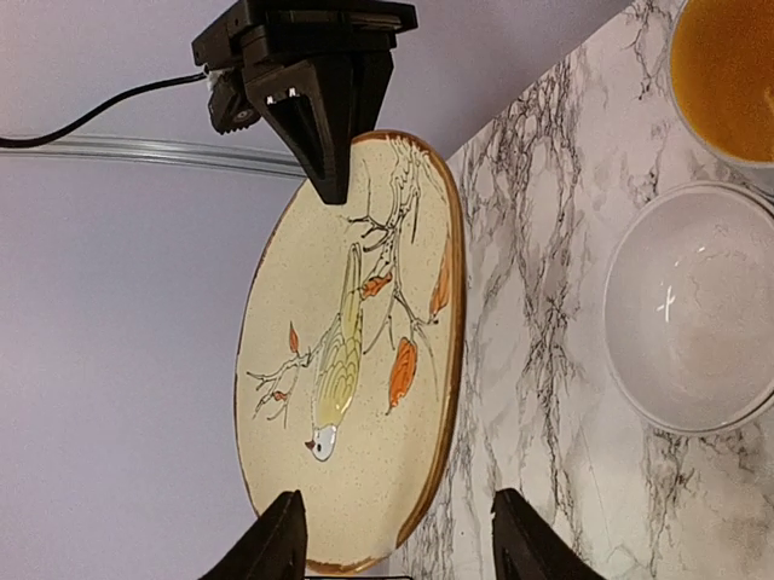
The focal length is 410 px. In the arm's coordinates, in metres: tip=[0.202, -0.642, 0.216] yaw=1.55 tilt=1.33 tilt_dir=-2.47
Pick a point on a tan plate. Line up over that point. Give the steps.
Tan plate: at (351, 355)
Where the gripper would land: (743, 444)
Gap right in the image ≈ -0.064 m
Gap up in the image ≈ 0.061 m
Image right, in the arm's axes = (cos(yaw), sin(yaw)) = (cos(1.55), sin(1.55)) = (0.021, 1.000)
Image up, in the arm's axes = (-sin(yaw), cos(yaw)) = (-1.000, 0.021)
Move = gap right * image right + gap up * image up = -0.064 * (0.021, 1.000) + 0.061 * (-1.000, 0.021) = (-0.062, -0.063) m
Target = tip + move = (0.202, -0.642) + (-0.062, -0.063) = (0.140, -0.705) m
Length of the move = sqrt((-0.062)^2 + (-0.063)^2) = 0.088 m
Lined up already (within 0.02 m)? 0.088 >= 0.02, so no
